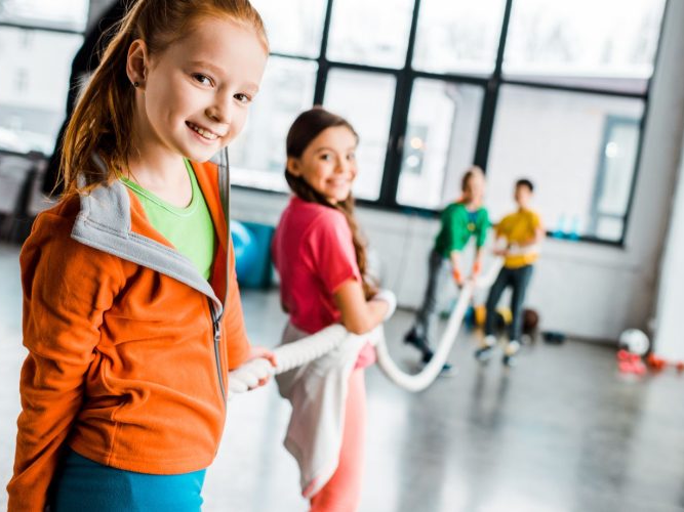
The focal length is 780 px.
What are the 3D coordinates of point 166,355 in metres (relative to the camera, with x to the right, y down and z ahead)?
(-0.22, 0.13, 0.99)

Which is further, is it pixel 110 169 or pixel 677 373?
pixel 677 373

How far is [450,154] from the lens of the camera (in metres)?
8.02

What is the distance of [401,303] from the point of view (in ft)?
25.8

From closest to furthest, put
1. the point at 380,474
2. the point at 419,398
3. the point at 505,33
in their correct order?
the point at 380,474 → the point at 419,398 → the point at 505,33

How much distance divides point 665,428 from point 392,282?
153 inches

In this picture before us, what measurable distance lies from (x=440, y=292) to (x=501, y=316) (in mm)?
2255

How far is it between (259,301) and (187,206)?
18.7ft

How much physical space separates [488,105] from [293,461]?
5.57 m

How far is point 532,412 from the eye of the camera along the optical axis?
14.0 ft

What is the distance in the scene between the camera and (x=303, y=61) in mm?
8229

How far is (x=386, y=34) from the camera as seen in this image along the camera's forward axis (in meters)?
8.05

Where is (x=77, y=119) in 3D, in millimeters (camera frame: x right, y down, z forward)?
(-345, -179, 1016)

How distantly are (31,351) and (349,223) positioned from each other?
1051 millimetres

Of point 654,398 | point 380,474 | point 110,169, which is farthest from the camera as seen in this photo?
point 654,398

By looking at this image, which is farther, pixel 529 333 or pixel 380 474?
pixel 529 333

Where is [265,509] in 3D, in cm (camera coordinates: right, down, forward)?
(-25, 83, 254)

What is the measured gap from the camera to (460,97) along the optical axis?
7955mm

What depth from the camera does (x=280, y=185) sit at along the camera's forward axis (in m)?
8.37

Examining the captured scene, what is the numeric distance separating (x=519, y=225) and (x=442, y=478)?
300 centimetres

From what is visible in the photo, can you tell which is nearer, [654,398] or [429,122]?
[654,398]

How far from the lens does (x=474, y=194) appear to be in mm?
5035

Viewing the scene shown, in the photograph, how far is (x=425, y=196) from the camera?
8.10 metres
